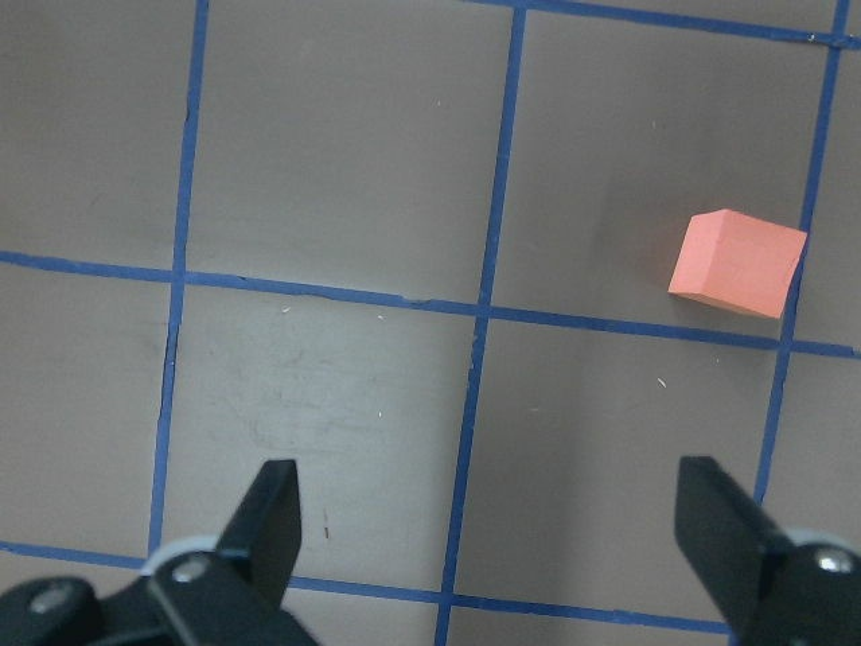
| fingertip-to-orange block seen at (x=736, y=263) lateral offset | right 7.2 inches |
| distance camera to the orange block seen at (x=736, y=263) | 16.9 inches |
| Vertical TCP aim correction toward the orange block seen at (x=736, y=263) (wrist cam) | up |
